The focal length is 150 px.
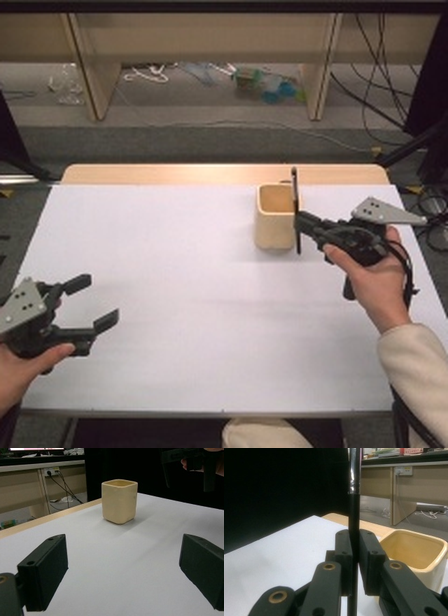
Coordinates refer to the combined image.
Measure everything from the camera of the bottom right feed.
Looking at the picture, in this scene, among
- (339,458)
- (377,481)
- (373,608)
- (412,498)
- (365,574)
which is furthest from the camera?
(377,481)

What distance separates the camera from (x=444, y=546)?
0.620 feet

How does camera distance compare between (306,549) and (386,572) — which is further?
(306,549)

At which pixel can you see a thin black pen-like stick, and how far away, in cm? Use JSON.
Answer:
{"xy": [353, 514], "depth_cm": 9.5}

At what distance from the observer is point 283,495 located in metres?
1.152

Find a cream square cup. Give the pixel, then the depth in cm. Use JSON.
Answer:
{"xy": [416, 553], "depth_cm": 24.1}

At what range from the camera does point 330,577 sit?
0.204ft

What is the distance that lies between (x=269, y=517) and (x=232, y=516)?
0.768ft

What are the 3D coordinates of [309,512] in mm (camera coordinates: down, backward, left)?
(-171, -1358, 232)

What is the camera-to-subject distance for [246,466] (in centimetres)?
94.0

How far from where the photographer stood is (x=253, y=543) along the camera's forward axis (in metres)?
0.526

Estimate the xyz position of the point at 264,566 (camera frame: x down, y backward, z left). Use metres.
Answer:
(0.091, -0.401, 0.186)

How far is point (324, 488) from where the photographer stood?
141.2cm

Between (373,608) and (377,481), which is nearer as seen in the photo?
(373,608)

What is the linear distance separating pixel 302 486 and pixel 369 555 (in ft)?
4.182

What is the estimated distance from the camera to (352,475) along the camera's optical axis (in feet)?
0.309

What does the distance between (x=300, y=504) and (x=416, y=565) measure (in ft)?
3.746

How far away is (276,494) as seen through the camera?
3.644ft

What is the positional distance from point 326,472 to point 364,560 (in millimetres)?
1375
